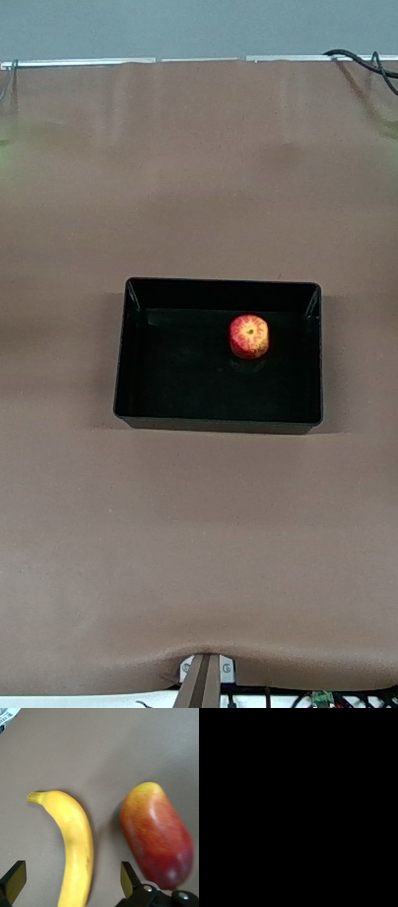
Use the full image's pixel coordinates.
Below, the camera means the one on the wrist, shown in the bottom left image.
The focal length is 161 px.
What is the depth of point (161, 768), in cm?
21.2
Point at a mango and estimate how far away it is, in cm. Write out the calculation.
Pixel: (156, 834)
Opposite edges: (130, 791), (182, 882)
Apparent size = sqrt((182 - 130)**2 + (882 - 791)**2) = 105 px
True size ~ 11.0 cm
Distance from the camera = focal length * true size / apparent size = 161 * 11.0 / 105 = 16.9 cm
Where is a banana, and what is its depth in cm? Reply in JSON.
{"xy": [73, 840], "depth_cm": 19.8}
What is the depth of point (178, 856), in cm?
15.7
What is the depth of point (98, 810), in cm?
22.8
